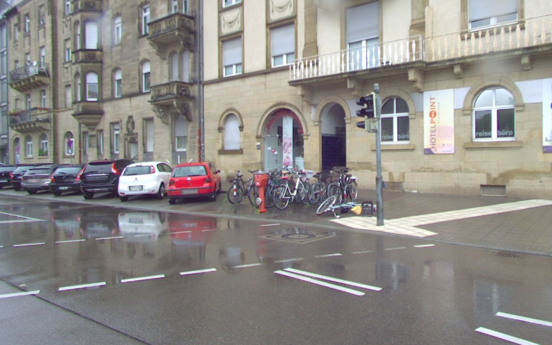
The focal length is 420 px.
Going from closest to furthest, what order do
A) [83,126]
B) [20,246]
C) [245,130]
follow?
[20,246]
[245,130]
[83,126]

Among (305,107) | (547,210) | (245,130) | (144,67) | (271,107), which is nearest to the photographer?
(547,210)

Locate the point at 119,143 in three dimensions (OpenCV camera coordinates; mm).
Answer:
(-10551, -1939, 29416)

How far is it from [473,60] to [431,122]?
98.6 inches

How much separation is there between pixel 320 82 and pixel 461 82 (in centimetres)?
547

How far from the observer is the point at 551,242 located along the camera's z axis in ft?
40.0

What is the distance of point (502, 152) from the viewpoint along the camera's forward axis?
42.8ft

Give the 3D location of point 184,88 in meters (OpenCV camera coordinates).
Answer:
(-5.02, -4.54, 23.67)

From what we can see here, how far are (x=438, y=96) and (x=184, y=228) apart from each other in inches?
395

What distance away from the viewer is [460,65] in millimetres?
13502

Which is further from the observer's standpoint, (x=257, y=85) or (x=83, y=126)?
(x=83, y=126)

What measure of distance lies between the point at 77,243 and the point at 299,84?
24680 millimetres

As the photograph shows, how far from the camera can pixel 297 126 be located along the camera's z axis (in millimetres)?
22657

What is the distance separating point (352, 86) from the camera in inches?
629

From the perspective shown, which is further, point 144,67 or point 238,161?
point 144,67

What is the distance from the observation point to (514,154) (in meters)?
12.8

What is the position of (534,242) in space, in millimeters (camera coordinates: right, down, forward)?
(8029, 2118, 12485)

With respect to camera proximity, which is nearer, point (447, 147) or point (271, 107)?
point (447, 147)

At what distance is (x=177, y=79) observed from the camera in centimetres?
2532

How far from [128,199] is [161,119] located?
27.8 feet

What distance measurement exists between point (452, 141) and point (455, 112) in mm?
977

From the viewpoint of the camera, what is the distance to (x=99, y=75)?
3085 centimetres

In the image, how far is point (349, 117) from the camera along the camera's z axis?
16929 millimetres
